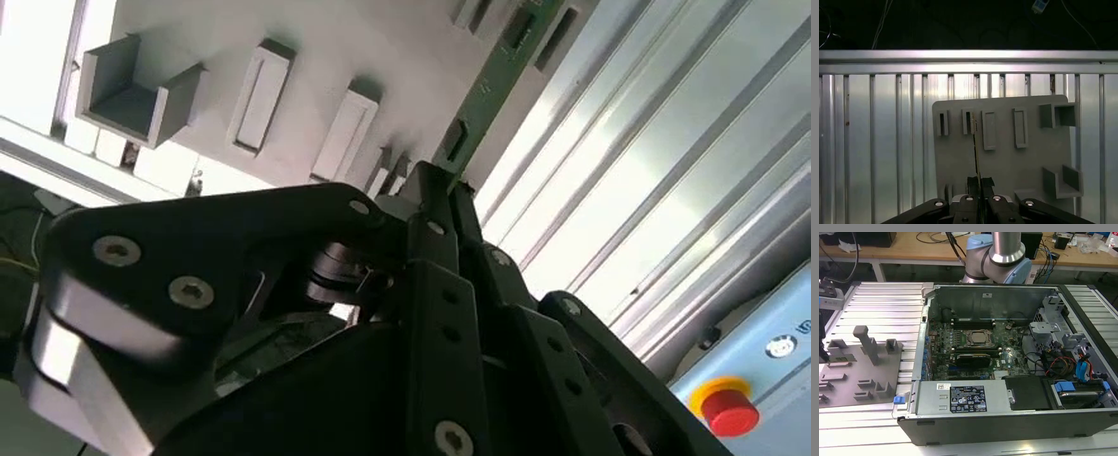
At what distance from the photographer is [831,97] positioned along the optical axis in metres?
0.280

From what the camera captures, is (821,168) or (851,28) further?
(851,28)

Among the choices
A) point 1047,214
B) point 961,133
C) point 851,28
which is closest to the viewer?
point 1047,214

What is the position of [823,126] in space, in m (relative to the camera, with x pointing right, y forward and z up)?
(-0.221, 0.279, -0.019)

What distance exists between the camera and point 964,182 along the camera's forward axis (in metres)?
0.275

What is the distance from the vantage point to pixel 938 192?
0.270 m

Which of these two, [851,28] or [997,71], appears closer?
[997,71]

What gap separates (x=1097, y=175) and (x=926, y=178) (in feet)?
0.883

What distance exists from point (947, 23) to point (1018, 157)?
1.053 meters

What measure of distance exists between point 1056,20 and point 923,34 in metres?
0.820

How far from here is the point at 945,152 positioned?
27.4cm

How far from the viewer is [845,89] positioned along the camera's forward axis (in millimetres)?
284

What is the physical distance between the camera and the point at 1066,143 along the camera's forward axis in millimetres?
281

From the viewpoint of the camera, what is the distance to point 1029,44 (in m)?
1.127

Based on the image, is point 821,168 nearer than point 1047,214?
No

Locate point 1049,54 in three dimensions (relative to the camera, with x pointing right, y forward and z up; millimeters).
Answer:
(127, 288, 95)

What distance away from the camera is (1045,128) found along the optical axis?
280 millimetres

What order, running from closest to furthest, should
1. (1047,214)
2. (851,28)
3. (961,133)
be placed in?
(1047,214) < (961,133) < (851,28)

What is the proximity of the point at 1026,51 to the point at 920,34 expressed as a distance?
3.212 feet

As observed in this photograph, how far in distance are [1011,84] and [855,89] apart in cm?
24.0

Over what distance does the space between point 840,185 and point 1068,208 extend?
1.153 feet

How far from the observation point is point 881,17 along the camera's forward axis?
1102 mm

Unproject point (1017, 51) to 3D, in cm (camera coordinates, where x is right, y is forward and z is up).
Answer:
(7.6, 28.7, 9.7)
